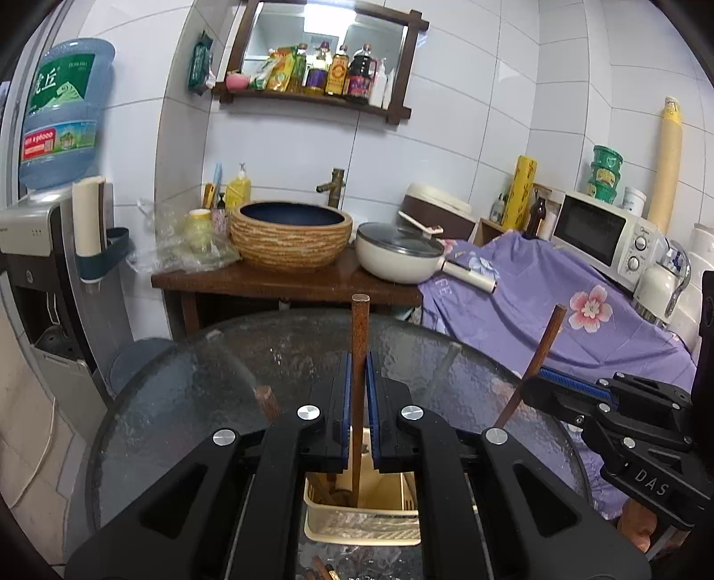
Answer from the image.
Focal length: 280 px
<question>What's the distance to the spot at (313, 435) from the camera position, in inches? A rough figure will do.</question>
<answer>~3 inches.</answer>
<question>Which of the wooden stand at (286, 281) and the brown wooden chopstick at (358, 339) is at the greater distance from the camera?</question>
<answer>The wooden stand.</answer>
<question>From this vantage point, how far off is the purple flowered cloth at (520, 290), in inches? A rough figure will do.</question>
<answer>~33 inches.</answer>
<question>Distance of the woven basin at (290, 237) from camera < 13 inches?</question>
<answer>No.</answer>
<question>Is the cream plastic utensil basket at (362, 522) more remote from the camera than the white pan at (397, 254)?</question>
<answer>No.</answer>
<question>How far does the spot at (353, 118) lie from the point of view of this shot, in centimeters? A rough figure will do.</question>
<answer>~93 centimeters.</answer>
